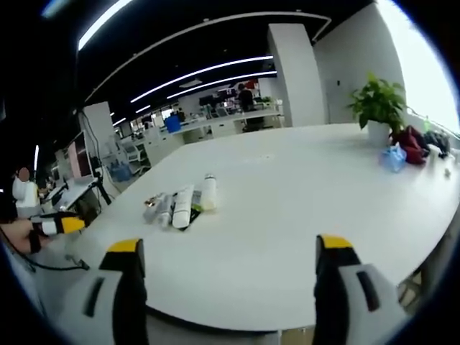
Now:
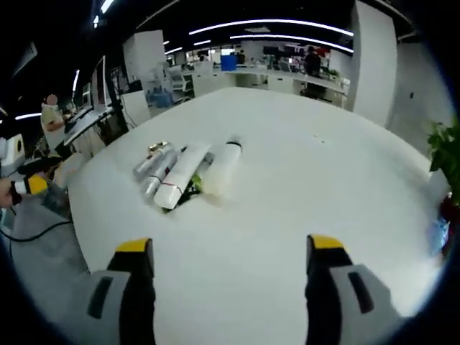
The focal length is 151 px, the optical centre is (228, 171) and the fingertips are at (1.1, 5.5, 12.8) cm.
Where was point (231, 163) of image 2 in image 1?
[214, 189]
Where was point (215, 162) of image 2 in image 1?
[203, 191]
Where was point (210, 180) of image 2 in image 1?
[205, 200]
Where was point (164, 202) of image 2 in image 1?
[183, 222]
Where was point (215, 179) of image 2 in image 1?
[208, 198]
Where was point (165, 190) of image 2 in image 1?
[179, 215]
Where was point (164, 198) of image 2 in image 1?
[181, 219]
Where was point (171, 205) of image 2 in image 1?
[187, 223]
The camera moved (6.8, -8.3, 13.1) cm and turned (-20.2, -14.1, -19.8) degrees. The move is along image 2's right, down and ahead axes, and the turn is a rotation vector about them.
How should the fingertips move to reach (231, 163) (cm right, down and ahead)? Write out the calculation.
Match in image 1: (214, 189)
Lens distortion: small
Without the rotation = (214, 189) rotated by (20.2, 14.1, 19.8) degrees = (255, 136)
Shift in y = 136 − 163 = -27 px
Pixels from centre = 136 − 171 = -35 px
Depth = (focal length × move down − pixels from centre × move ahead) ÷ shift = (151 × (-8.3) − (-35) × 13.1) ÷ (-27) = (-1253.3 − (-458.5)) ÷ (-27) = -794.8 ÷ (-27) = 29.4 cm
Right of the camera = (x − centre x) × depth ÷ focal length = (231 − 228) × 29.4 ÷ 151 = 0.6 cm
Down from the camera = (y − centre y) × depth ÷ focal length = (163 − 171) × 29.4 ÷ 151 = -1.6 cm
Offset = (right, down, depth) − fingertips = (0.6, -1.6, 29.4) − (1.1, 5.5, 12.8) = (-0.5, -7.1, 16.6) cm
If I closed now, would that point be between the fingertips? no
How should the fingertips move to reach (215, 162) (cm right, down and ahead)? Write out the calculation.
Match in image 1: (203, 191)
Lens distortion: small
Without the rotation = (203, 191) rotated by (20.2, 14.1, 19.8) degrees = (244, 135)
Shift in x = 244 − 215 = 29 px
Pixels from centre = 244 − 228 = 16 px
Depth = (focal length × move right − pixels from centre × move ahead) ÷ shift = (151 × 6.8 − 16 × 13.1) ÷ 29 = (1026.8 − 209.6) ÷ 29 = 817.2 ÷ 29 = 28.2 cm
Right of the camera = (x − centre x) × depth ÷ focal length = (215 − 228) × 28.2 ÷ 151 = -2.4 cm
Down from the camera = (y − centre y) × depth ÷ focal length = (162 − 171) × 28.2 ÷ 151 = -1.7 cm
Offset = (right, down, depth) − fingertips = (-2.4, -1.7, 28.2) − (1.1, 5.5, 12.8) = (-3.5, -7.2, 15.4) cm
If I closed now, would that point be between the fingertips? no
